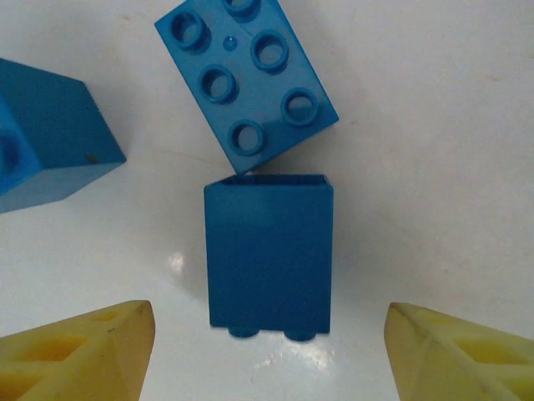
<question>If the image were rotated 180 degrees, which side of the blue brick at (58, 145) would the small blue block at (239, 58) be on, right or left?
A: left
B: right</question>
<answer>A</answer>
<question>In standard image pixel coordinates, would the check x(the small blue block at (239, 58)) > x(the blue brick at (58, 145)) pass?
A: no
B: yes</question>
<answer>B</answer>
